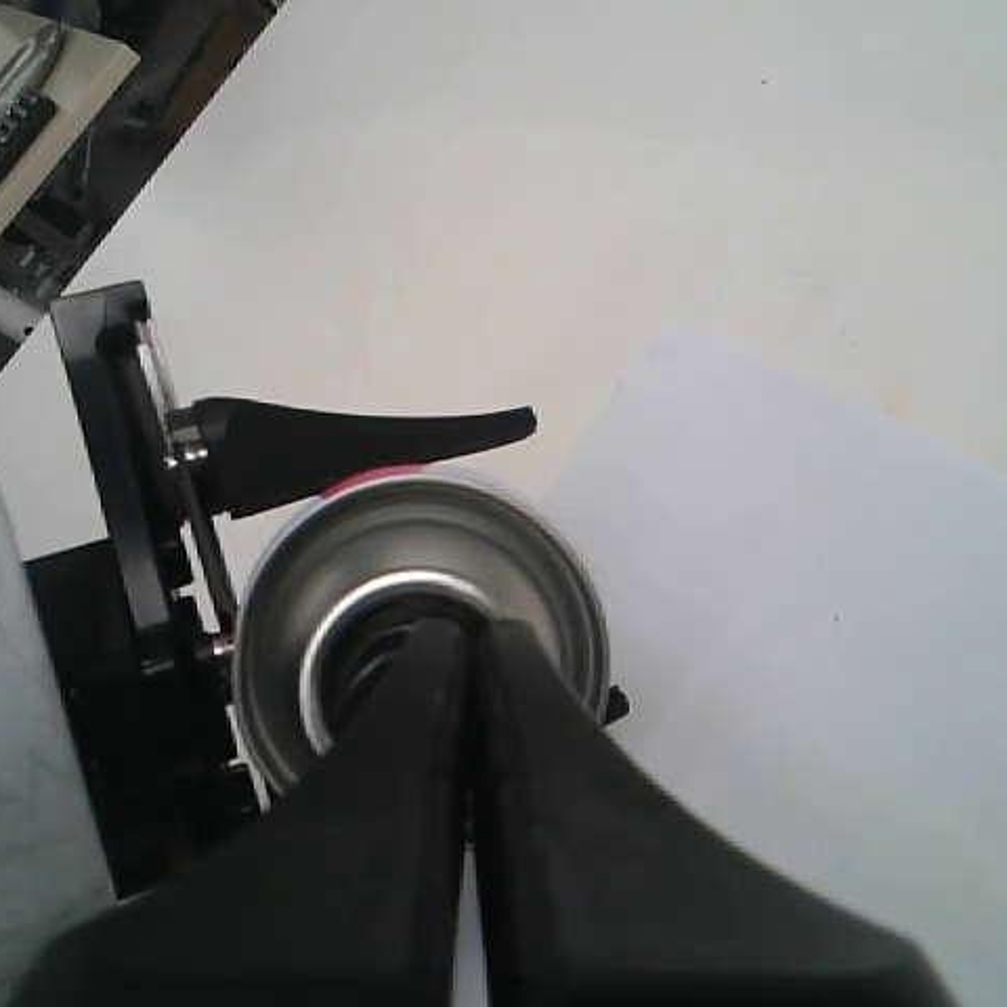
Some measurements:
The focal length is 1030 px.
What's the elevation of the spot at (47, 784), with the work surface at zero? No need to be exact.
6 in

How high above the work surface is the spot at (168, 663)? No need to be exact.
5 in

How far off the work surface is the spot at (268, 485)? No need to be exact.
5 in

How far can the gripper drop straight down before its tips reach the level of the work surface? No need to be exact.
6 in

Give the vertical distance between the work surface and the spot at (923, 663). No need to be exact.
0 in

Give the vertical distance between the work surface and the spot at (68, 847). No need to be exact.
6 in

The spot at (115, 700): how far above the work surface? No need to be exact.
5 in

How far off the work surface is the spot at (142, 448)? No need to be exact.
6 in

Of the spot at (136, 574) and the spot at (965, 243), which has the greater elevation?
The spot at (136, 574)

